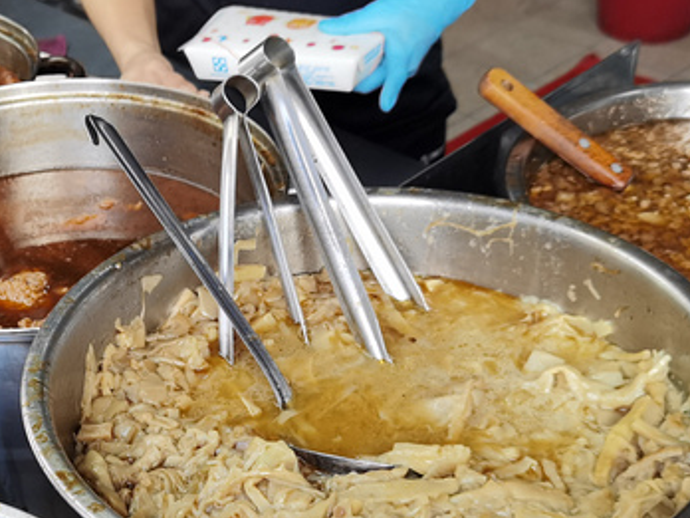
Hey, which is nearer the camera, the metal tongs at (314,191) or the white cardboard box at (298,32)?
metal tongs
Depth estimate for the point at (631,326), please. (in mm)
995
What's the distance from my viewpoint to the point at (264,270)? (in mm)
1057
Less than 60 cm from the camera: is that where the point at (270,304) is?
no
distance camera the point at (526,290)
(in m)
1.050
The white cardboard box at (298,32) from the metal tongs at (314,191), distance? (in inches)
12.3
